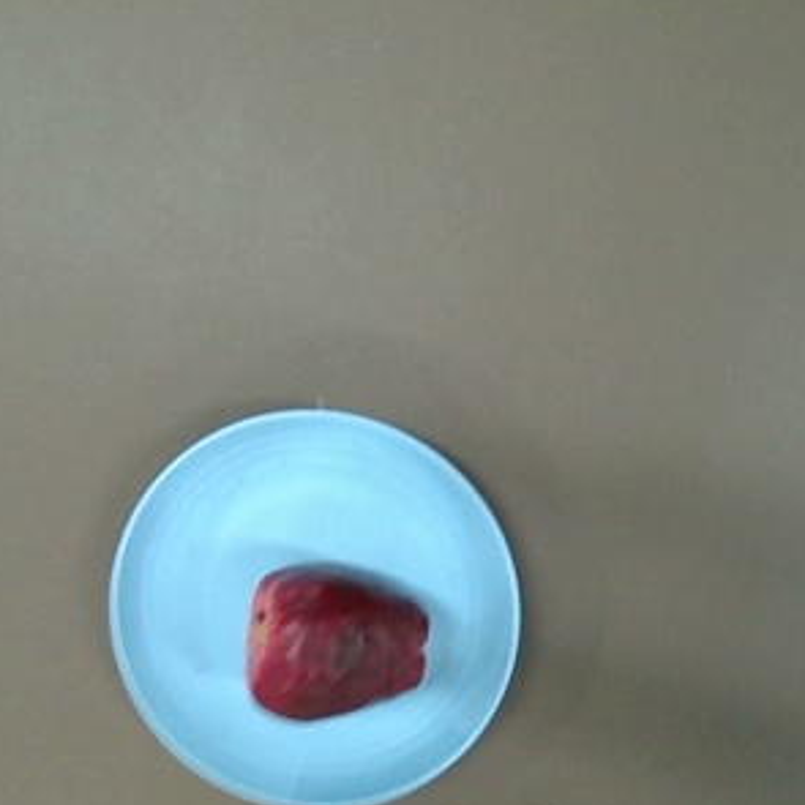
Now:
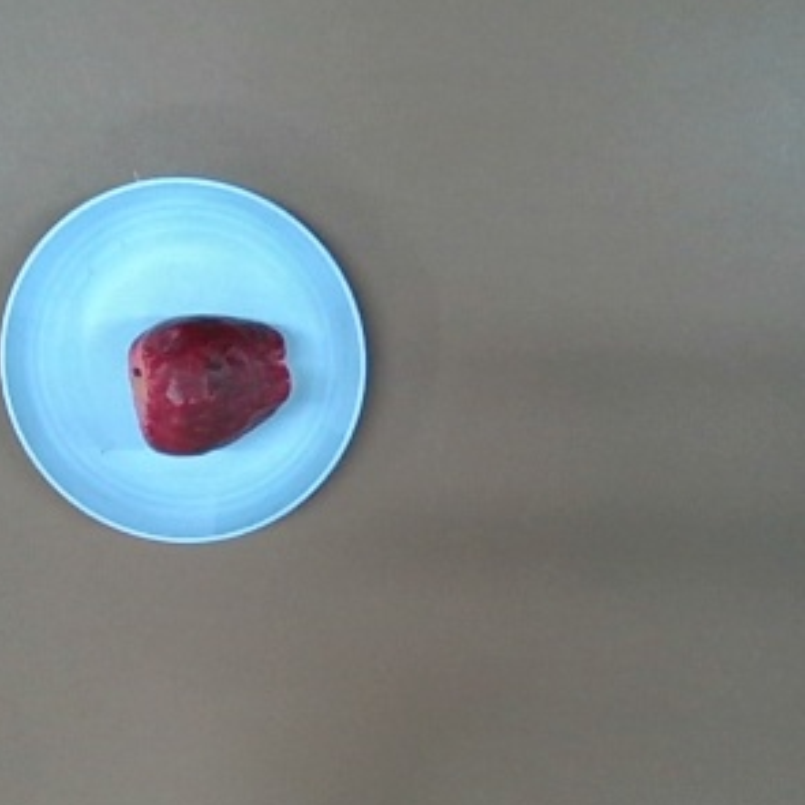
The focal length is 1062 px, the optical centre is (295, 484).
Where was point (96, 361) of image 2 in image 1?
[220, 577]
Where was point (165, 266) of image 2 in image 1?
[321, 498]
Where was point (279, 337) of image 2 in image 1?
[426, 618]
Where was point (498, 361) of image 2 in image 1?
[656, 700]
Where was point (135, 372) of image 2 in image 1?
[258, 614]
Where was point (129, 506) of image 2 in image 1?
[209, 738]
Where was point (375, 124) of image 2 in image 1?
[592, 412]
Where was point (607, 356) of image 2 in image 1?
[782, 729]
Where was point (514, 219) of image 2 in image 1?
[718, 554]
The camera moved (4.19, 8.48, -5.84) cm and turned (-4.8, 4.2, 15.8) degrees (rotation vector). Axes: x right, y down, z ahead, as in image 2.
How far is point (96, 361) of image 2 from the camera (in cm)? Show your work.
Same point in image 1: (220, 577)
Lens distortion: small
With the camera's turn undone = (220, 577) rotated by (4.8, -4.2, -15.8) degrees = (159, 517)
Shift in y = 517 − 361 = 156 px
Pixels from centre = 517 − 484 = 33 px
Depth = (focal length × move down − pixels from centre × move ahead) ÷ shift = (1062 × 8.48 − 33 × (-5.84)) ÷ 156 = (9005.76 − (-192.72)) ÷ 156 = 9198.48 ÷ 156 = 59.0 cm
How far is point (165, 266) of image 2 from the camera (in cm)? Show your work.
Same point in image 1: (321, 498)
Lens distortion: small
With the camera's turn undone = (321, 498) rotated by (4.8, -4.2, -15.8) degrees = (235, 413)
Shift in y = 413 − 266 = 147 px
Pixels from centre = 413 − 484 = -71 px
Depth = (focal length × move down − pixels from centre × move ahead) ÷ shift = (1062 × 8.48 − (-71) × (-5.84)) ÷ 147 = (9005.76 − 414.64) ÷ 147 = 8591.12 ÷ 147 = 58.4 cm
